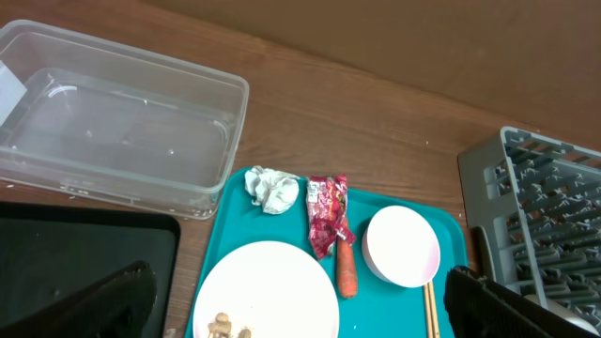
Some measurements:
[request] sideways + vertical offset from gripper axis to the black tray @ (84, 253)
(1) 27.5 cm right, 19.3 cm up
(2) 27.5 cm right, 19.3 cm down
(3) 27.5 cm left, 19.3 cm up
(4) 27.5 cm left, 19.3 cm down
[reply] 4
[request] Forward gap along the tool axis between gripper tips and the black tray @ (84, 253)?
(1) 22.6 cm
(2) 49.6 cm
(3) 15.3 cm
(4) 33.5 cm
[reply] 1
